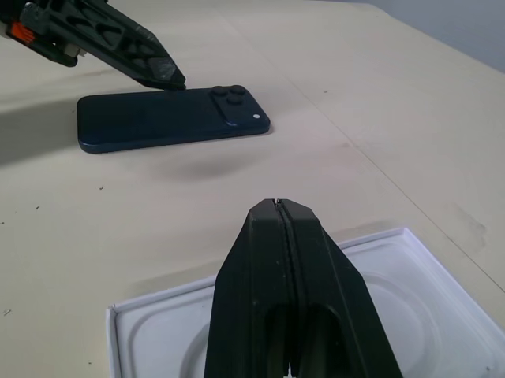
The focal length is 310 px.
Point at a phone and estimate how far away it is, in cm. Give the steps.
Position in the image: (102, 116)
Edge pixels: (77, 125), (263, 111)
Size in pixels = √((263 − 77)² + (125 − 111)²) = 187 px
Real size ≈ 15.9 cm
Depth = focal length × real size ÷ size in pixels = 310 × 15.9 ÷ 187 = 26.4 cm
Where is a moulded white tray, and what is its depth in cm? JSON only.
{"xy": [443, 336], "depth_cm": 17.2}
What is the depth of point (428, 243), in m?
0.224
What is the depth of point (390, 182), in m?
0.270
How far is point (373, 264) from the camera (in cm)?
20.2
